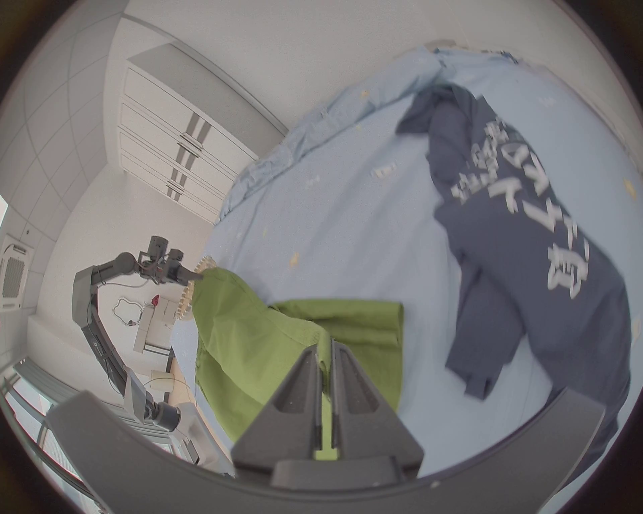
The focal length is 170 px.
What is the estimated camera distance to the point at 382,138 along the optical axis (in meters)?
0.334

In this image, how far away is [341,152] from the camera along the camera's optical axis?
427 mm

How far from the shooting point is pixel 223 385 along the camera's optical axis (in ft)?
0.866

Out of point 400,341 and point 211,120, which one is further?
point 211,120

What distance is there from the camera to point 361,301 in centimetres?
19.0

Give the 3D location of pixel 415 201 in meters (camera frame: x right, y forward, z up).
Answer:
(0.133, 0.219, 0.078)

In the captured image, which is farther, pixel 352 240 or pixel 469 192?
pixel 352 240

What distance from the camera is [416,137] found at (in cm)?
26.6

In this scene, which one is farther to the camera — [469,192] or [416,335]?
[416,335]

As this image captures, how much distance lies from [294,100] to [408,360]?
181.8 centimetres

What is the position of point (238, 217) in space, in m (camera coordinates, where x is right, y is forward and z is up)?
(-0.416, 0.820, 0.204)

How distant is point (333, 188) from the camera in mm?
365

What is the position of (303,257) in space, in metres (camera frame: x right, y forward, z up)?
(-0.032, 0.326, 0.000)

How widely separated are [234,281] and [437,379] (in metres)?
0.388

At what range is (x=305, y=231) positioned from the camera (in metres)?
0.361

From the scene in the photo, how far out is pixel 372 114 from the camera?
1.393 ft

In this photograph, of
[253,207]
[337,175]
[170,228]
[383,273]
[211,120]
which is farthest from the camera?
[170,228]

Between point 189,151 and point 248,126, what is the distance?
1.969ft

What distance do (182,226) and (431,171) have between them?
300.4 centimetres

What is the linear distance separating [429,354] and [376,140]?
42.3cm

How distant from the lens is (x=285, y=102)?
1.203 metres

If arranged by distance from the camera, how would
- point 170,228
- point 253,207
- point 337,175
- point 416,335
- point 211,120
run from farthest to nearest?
point 170,228, point 211,120, point 253,207, point 337,175, point 416,335

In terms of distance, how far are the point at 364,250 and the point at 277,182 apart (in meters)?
0.562
